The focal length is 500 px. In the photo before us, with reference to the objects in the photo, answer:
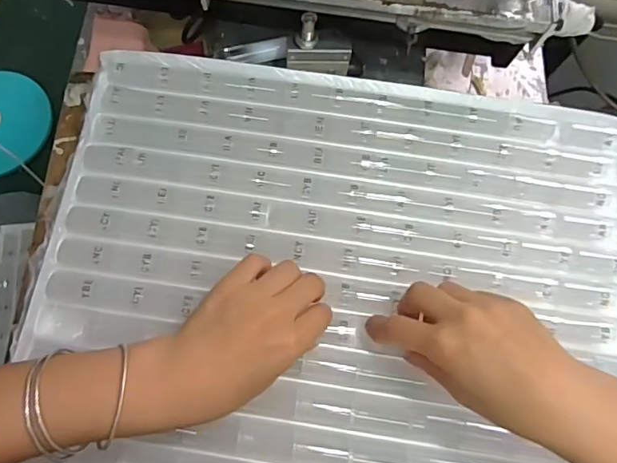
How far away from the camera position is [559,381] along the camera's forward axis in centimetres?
28.9

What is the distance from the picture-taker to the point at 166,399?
28.1cm

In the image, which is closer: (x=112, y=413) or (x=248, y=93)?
(x=112, y=413)

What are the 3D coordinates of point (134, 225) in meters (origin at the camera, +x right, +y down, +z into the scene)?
(-0.135, -0.005, 0.372)

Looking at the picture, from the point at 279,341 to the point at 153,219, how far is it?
5.82 inches

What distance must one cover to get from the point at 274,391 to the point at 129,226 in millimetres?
162

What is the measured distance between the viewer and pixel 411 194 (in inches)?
15.86

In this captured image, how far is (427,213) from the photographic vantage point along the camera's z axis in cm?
40.0

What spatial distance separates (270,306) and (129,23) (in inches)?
16.15

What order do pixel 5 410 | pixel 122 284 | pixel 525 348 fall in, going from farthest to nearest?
pixel 122 284, pixel 525 348, pixel 5 410

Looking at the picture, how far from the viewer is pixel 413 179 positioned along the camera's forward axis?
1.331ft

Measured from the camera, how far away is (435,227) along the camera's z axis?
0.397m

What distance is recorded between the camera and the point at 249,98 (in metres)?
0.409

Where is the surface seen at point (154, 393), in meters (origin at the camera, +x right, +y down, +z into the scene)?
(-0.087, 0.089, 0.279)

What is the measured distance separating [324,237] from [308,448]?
0.147m

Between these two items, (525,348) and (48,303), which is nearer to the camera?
(525,348)

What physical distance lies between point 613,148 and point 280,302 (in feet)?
1.037

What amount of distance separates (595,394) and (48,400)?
0.955 ft

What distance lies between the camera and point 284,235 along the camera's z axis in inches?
15.13

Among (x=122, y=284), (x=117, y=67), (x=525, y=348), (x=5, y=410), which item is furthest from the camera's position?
(x=117, y=67)

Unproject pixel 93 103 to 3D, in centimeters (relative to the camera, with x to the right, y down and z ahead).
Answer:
(-18.3, -10.9, 39.7)

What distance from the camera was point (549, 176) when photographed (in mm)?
420
